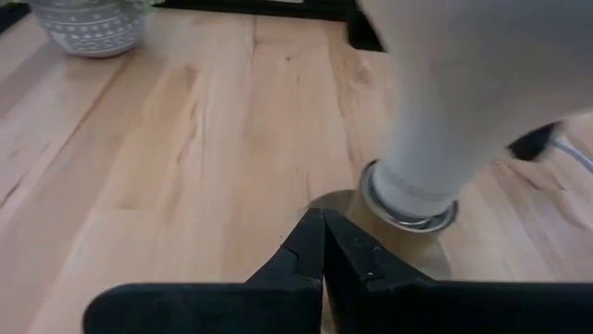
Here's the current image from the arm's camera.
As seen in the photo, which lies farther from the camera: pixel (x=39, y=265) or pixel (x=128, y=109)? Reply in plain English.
Pixel (x=128, y=109), by depth.
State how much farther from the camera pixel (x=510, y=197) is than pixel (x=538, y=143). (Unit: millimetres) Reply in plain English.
108 mm behind.
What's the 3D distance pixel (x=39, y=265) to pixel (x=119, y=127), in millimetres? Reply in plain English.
Close to 117 mm.
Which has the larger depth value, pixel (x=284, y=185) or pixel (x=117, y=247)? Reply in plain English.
The more distant is pixel (x=284, y=185).
